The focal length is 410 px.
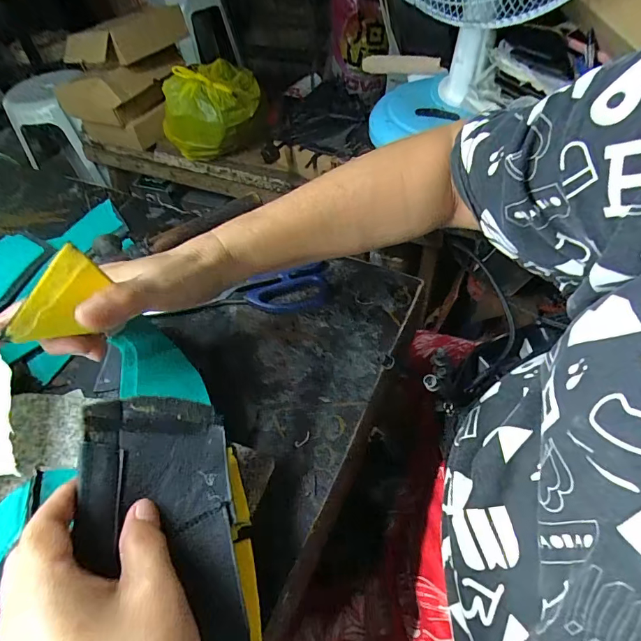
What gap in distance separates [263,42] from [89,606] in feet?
9.60

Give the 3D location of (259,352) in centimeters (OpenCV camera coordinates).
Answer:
(-5.5, 2.9, 36.9)

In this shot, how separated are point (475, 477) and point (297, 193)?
0.793ft

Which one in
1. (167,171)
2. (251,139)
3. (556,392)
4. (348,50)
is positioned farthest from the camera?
(348,50)

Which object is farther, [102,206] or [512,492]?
[102,206]

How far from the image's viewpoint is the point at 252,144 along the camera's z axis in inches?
42.89

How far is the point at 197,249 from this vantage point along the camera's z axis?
0.28m

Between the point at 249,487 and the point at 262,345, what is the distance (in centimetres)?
13.2

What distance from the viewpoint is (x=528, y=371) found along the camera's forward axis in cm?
34.3

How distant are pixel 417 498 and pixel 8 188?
0.69 meters

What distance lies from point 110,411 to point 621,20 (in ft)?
2.11

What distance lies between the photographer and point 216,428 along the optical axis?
25.7cm

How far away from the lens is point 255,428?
32.4 cm

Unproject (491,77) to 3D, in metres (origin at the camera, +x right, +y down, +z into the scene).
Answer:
(0.269, -0.383, 0.644)

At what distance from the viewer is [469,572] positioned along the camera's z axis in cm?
27.0

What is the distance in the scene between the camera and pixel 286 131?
38.35 inches

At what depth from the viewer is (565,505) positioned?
220 mm

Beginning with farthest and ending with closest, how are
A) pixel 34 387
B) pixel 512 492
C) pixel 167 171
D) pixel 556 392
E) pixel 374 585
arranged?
pixel 167 171, pixel 374 585, pixel 34 387, pixel 512 492, pixel 556 392

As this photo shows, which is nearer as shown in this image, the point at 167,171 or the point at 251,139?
the point at 251,139

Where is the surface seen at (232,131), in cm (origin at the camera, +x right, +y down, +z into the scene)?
(-22.1, -47.6, 103.1)

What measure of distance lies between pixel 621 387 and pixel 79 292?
28.2cm

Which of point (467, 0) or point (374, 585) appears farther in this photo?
point (467, 0)

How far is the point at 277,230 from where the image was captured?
297 millimetres
